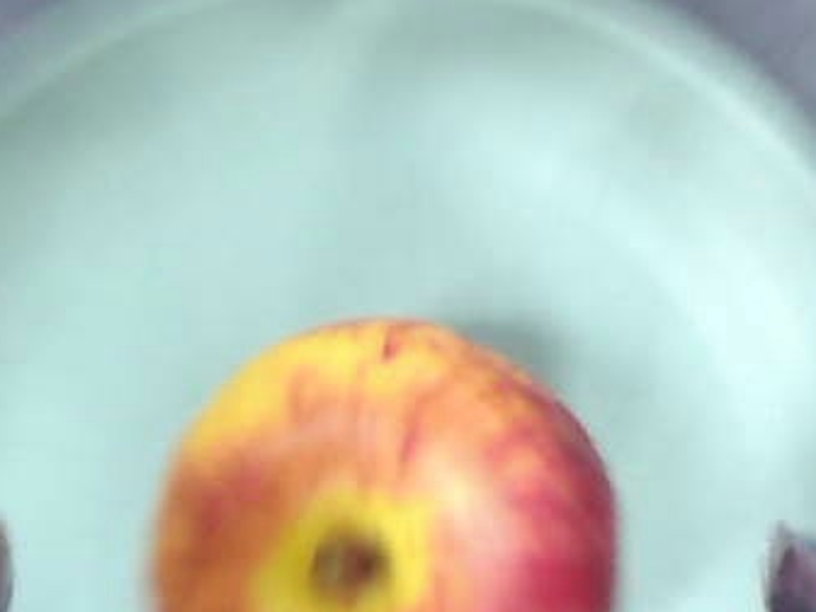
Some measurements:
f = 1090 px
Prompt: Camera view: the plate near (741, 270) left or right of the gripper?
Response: I'd say right.

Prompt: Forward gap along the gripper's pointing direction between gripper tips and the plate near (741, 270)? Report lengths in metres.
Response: Looks like 0.070 metres.

